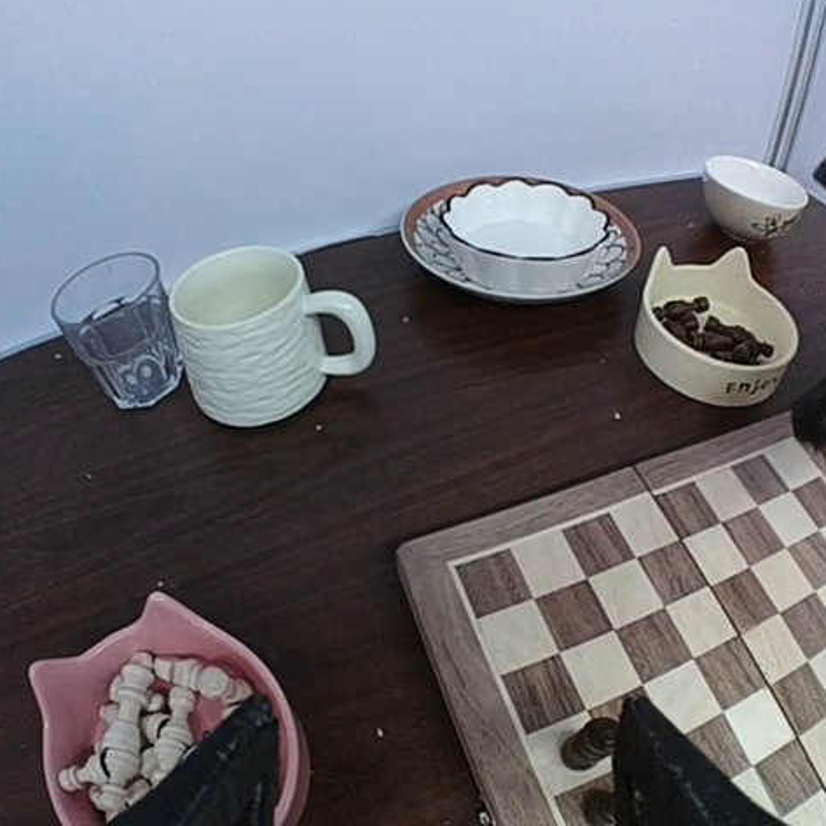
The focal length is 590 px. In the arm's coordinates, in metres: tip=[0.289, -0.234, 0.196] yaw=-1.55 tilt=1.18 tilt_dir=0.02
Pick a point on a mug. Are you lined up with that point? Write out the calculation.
Mug: pixel (252, 332)
Spot straight below the gripper: (444, 819)
Offset right in the image ≈ -0.115 m
Offset up in the image ≈ 0.238 m
Image right, in the arm's axes = (cos(yaw), sin(yaw)) = (cos(-1.55), sin(-1.55)) = (0.021, -1.000)
Image up, in the arm's axes = (-sin(yaw), cos(yaw)) = (1.000, 0.021)
Move = offset right × image right + offset up × image up = -0.115 × (0.021, -1.000) + 0.238 × (1.000, 0.021) = (0.236, 0.120) m
Goal = tip + move = (0.289, -0.234) + (0.236, 0.120) = (0.525, -0.114) m
Distance to move = √(0.236² + 0.120²) = 0.265 m
Lined up (within 0.02 m)? 0.265 ≥ 0.02, so no
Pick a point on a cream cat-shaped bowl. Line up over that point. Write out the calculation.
Cream cat-shaped bowl: pixel (662, 346)
Spot straight below the gripper: (444, 819)
Offset right in the image ≈ 0.151 m
Offset up in the image ≈ 0.288 m
Image right, in the arm's axes = (cos(yaw), sin(yaw)) = (cos(-1.55), sin(-1.55)) = (0.021, -1.000)
Image up, in the arm's axes = (-sin(yaw), cos(yaw)) = (1.000, 0.021)
Move = offset right × image right + offset up × image up = 0.151 × (0.021, -1.000) + 0.288 × (1.000, 0.021) = (0.291, -0.145) m
Goal = tip + move = (0.289, -0.234) + (0.291, -0.145) = (0.580, -0.379) m
Distance to move = √(0.291² + (-0.145)²) = 0.325 m
Already lined up (within 0.02 m)? 0.325 ≥ 0.02, so no
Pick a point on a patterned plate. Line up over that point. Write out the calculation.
Patterned plate: pixel (430, 250)
Spot straight below the gripper: (444, 819)
Offset right in the image ≈ -0.016 m
Offset up in the image ≈ 0.413 m
Image right, in the arm's axes = (cos(yaw), sin(yaw)) = (cos(-1.55), sin(-1.55)) = (0.021, -1.000)
Image up, in the arm's axes = (-sin(yaw), cos(yaw)) = (1.000, 0.021)
Move = offset right × image right + offset up × image up = -0.016 × (0.021, -1.000) + 0.413 × (1.000, 0.021) = (0.413, 0.025) m
Goal = tip + move = (0.289, -0.234) + (0.413, 0.025) = (0.702, -0.209) m
Distance to move = √(0.413² + 0.025²) = 0.414 m
Already lined up (within 0.02 m)? 0.414 ≥ 0.02, so no
